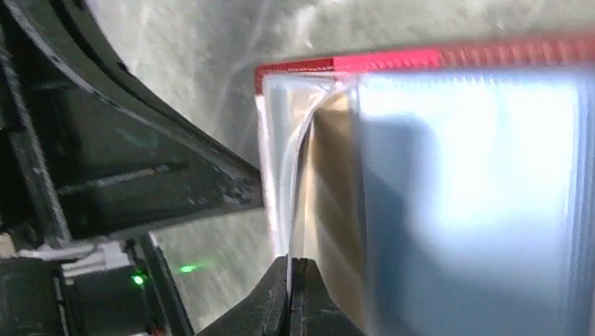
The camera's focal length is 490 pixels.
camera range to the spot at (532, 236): 9.3 cm.
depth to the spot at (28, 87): 18.0 cm.
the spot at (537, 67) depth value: 9.2 cm.
